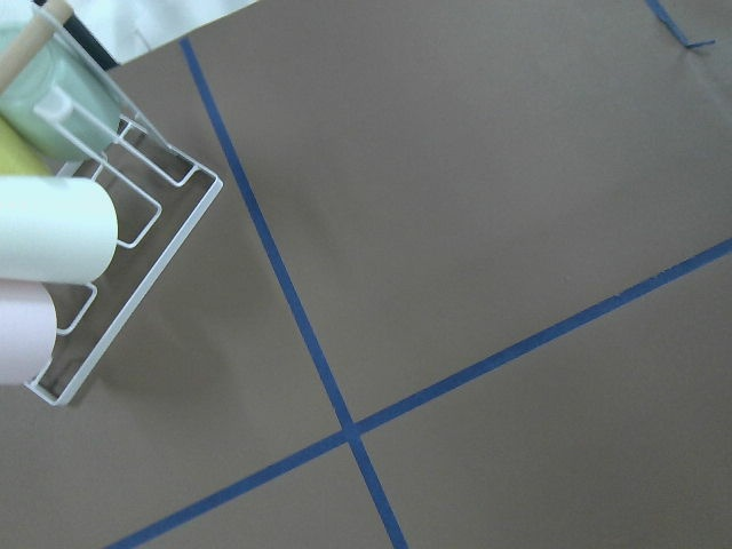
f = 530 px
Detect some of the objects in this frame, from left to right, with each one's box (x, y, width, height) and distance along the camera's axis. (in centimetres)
- wooden stick: [0, 0, 73, 95]; 30.5 cm
- white cup: [0, 176, 118, 108]; 33.2 cm
- yellow cup: [0, 117, 50, 58]; 34.5 cm
- white cup: [0, 280, 57, 104]; 33.3 cm
- white dish rack: [26, 7, 197, 399]; 46.1 cm

